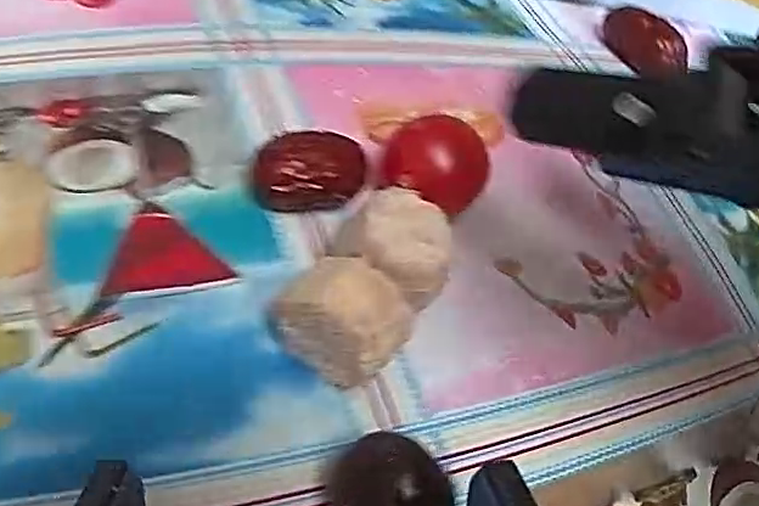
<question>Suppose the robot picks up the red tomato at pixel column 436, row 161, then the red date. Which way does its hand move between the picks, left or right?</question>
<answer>Left</answer>
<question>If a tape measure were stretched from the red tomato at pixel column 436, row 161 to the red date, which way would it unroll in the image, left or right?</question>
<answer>Left</answer>
